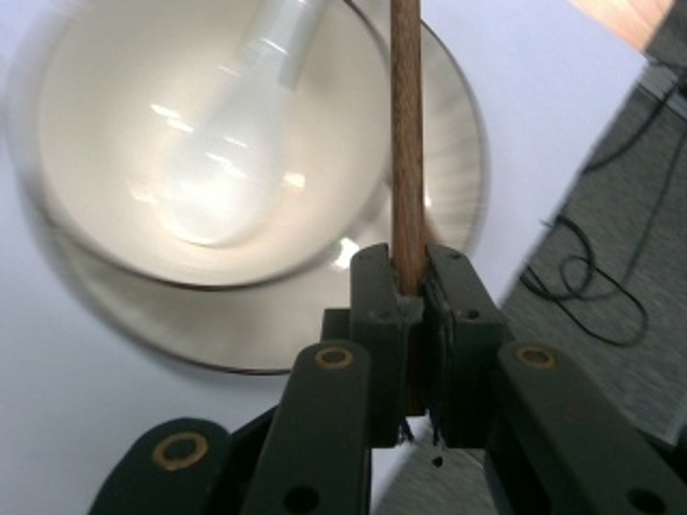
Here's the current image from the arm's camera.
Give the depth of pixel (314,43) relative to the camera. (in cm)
17.4

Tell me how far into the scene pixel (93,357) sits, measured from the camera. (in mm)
198

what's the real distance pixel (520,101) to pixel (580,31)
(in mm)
64

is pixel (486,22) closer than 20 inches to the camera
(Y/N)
Y

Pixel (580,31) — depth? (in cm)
26.1

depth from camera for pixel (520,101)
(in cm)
24.7

